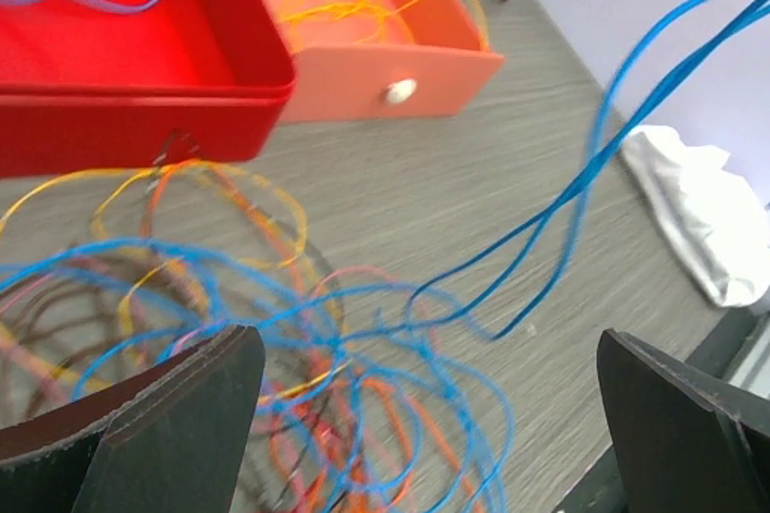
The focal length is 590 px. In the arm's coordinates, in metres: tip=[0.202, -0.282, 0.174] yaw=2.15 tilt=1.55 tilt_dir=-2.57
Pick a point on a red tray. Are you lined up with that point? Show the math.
Red tray: at (74, 85)
Where the gripper would land, going straight down: (237, 505)
Error right in the picture ≈ -0.118 m
Error up in the picture ≈ 0.132 m
Picture right, in the arm's axes = (cos(yaw), sin(yaw)) = (cos(2.15), sin(2.15)) = (-0.547, 0.837)
Picture up, in the arm's axes = (-sin(yaw), cos(yaw)) = (-0.837, -0.547)
Move = error right * picture right + error up * picture up = -0.118 * (-0.547, 0.837) + 0.132 * (-0.837, -0.547) = (-0.046, -0.171) m
New position = tip + move = (0.202, -0.282) + (-0.046, -0.171) = (0.156, -0.453) m
Length of the move = sqrt((-0.046)^2 + (-0.171)^2) = 0.177 m
Lined up (within 0.02 m)? 0.177 >= 0.02, so no
